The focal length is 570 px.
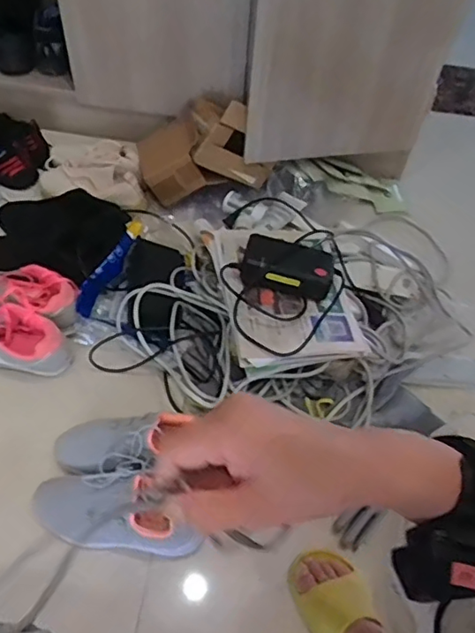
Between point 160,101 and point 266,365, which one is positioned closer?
point 266,365

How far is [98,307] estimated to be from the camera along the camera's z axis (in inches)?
42.09

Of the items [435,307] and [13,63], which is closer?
[435,307]

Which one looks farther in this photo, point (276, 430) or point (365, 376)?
point (365, 376)

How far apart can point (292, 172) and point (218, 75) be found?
0.258 m

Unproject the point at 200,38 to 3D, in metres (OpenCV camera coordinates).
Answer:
(-0.074, -0.560, 1.131)

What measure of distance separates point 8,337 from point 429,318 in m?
0.771

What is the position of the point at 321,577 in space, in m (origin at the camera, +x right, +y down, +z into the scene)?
(0.120, 0.370, 0.814)

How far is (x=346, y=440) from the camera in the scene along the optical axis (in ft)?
1.064

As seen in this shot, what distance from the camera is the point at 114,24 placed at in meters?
1.155

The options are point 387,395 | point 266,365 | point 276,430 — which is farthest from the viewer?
point 387,395

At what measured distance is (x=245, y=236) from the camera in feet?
3.343

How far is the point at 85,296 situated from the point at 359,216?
632 mm

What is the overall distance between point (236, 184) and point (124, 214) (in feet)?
0.860

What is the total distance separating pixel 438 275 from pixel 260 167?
18.98 inches

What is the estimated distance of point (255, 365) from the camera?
0.881m

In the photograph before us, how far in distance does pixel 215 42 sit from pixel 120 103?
0.941 feet

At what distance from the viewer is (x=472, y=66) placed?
1.772 metres

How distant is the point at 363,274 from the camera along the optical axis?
1.105m

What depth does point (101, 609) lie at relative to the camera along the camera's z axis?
2.543 feet

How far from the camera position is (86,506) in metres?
0.811

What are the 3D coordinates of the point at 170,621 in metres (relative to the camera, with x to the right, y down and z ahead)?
(-0.093, 0.428, 0.803)

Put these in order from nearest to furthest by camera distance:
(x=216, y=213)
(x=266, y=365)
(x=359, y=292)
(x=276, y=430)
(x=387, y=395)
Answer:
(x=276, y=430), (x=266, y=365), (x=387, y=395), (x=359, y=292), (x=216, y=213)
